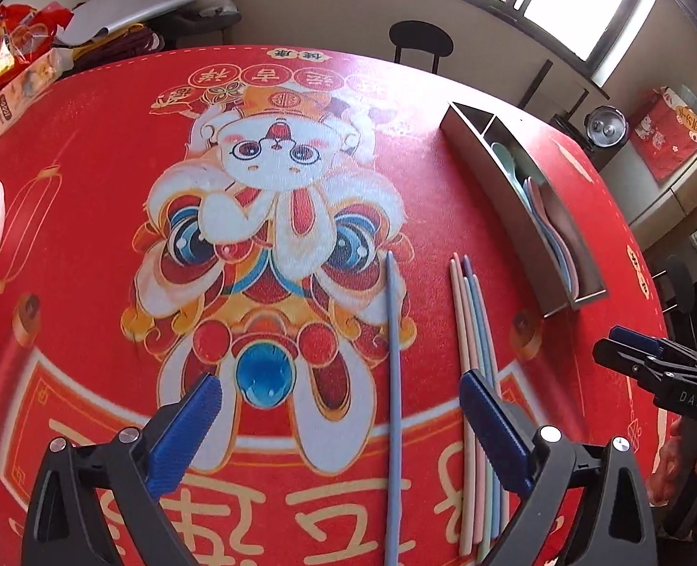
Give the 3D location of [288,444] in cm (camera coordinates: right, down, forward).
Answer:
(-3.3, 9.1, 14.6)

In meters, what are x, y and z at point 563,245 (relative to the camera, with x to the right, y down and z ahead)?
(0.232, -0.042, 0.255)

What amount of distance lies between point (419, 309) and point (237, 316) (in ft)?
0.403

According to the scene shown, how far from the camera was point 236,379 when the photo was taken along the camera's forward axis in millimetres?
155

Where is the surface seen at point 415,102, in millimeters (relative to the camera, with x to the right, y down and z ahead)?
(96, -254, 354)

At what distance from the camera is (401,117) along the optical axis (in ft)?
1.056

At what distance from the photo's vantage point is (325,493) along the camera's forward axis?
13.6 centimetres

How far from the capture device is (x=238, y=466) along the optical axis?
0.133 metres

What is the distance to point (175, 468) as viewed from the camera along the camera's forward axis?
6.6 cm

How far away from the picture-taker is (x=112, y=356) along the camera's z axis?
13.8 cm

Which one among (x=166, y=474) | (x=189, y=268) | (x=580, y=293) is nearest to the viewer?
(x=166, y=474)

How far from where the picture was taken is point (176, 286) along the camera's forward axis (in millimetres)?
170

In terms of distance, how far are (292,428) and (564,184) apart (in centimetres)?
52.5

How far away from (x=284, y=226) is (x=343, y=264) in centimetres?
5.1

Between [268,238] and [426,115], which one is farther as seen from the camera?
[426,115]

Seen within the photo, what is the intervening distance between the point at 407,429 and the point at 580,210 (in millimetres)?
444

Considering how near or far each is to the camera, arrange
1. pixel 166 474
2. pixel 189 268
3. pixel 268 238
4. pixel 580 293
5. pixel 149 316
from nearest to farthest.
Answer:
pixel 166 474 < pixel 149 316 < pixel 189 268 < pixel 268 238 < pixel 580 293

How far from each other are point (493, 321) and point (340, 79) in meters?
0.361

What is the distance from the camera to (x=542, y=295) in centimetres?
23.0

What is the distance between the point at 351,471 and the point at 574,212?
45.6cm

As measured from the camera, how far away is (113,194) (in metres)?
0.187

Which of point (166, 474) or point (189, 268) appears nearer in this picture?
point (166, 474)

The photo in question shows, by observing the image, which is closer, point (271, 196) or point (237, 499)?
point (237, 499)
